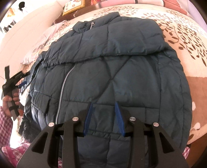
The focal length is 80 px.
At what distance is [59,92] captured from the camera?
0.173 metres

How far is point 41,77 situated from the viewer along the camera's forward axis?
0.760 ft

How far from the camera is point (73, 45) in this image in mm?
221

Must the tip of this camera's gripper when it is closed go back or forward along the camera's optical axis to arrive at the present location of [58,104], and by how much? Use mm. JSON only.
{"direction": "forward", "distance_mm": 35}

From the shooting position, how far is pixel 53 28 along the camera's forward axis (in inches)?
24.83

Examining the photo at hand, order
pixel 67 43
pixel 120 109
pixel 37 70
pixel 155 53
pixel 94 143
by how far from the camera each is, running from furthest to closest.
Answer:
pixel 37 70
pixel 67 43
pixel 155 53
pixel 94 143
pixel 120 109

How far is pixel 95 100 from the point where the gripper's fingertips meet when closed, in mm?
18

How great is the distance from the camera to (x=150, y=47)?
0.134 metres

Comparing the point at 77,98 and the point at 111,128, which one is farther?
the point at 77,98

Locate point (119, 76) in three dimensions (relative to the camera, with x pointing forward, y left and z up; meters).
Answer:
(0.145, -0.030, 0.016)

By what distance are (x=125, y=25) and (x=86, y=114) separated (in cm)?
25.2

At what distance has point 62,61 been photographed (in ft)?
0.718

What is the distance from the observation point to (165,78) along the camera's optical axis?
0.117 m

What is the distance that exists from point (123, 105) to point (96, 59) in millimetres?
119

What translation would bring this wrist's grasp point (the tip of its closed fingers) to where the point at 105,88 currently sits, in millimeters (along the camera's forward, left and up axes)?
(12, -3, 31)

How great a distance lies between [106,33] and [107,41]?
0.043m

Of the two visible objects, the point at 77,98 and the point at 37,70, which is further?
the point at 37,70

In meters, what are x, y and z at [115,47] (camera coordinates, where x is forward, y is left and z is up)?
(0.162, -0.028, 0.083)

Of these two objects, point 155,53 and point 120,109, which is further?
point 155,53

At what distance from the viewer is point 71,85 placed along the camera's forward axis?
16.6 centimetres

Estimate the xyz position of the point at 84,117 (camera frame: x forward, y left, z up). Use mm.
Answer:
(79, 19, -35)

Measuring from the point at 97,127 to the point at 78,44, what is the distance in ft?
0.738

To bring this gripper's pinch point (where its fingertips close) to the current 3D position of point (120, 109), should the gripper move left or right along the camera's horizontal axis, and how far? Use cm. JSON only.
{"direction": "right", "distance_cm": 2.1}

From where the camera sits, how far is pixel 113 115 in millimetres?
119

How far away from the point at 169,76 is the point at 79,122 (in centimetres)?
16.8

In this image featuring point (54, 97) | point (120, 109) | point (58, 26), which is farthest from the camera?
point (58, 26)

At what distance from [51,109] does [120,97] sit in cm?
16.5
